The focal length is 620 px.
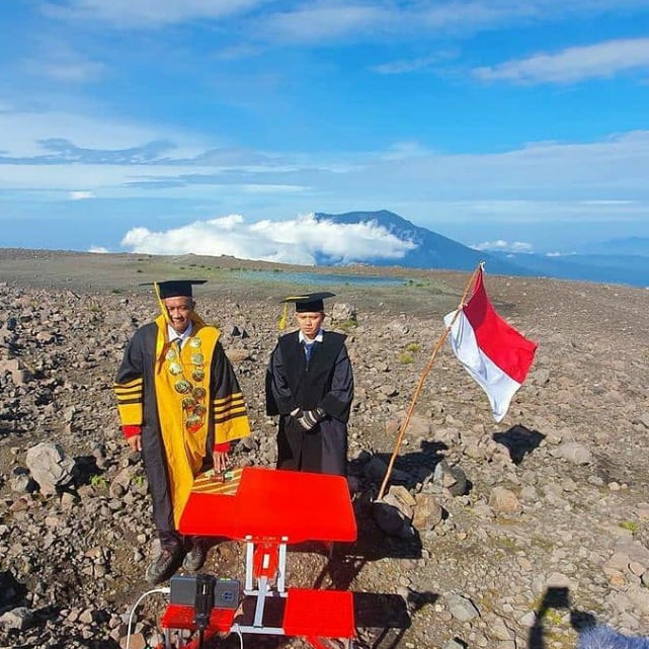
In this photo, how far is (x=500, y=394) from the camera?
577 cm

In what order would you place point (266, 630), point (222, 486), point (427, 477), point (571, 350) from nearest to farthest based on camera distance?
1. point (266, 630)
2. point (222, 486)
3. point (427, 477)
4. point (571, 350)

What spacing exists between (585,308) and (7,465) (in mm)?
16515

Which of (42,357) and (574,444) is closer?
(574,444)

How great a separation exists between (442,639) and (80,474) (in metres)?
3.54

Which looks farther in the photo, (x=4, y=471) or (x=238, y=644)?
(x=4, y=471)

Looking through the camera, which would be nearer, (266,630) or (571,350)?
(266,630)

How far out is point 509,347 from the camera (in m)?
5.86

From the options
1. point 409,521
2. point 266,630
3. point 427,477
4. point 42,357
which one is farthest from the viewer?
point 42,357

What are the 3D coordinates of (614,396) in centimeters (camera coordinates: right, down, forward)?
(413, 106, 927)

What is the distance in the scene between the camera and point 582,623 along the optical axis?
14.6 ft

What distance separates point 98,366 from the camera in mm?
9691

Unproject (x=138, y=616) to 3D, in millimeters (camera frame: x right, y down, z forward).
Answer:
(-1290, 2021, 4100)

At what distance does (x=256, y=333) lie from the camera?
1333cm

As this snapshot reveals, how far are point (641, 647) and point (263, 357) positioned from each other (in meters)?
7.86

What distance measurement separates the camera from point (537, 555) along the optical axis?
5.21 meters

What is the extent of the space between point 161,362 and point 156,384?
0.17 m

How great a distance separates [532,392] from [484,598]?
5237 millimetres

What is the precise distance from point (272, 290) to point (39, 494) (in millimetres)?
16111

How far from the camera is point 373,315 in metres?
16.8

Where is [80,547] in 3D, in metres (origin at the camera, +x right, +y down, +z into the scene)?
(-1.94, 1.77, 4.70)

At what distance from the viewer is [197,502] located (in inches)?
167

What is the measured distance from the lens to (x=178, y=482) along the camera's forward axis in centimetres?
490
